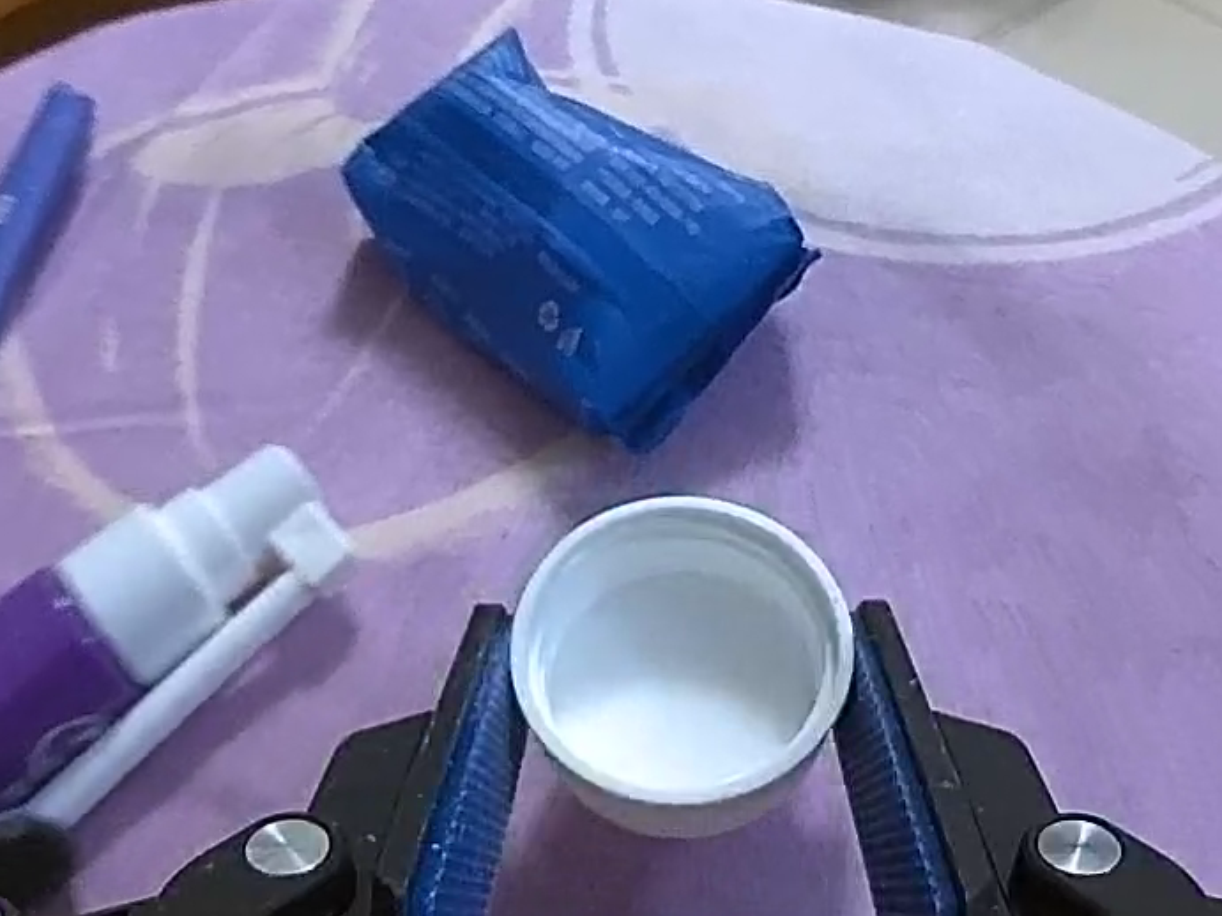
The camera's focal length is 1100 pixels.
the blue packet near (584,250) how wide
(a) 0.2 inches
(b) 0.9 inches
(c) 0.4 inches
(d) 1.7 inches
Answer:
(d)
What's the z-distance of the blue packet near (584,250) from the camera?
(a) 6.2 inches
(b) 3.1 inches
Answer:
(a)
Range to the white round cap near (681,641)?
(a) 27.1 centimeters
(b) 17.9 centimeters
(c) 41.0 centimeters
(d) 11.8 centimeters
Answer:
(d)
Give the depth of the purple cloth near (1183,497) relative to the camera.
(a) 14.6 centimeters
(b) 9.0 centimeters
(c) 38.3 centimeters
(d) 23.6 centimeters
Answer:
(a)
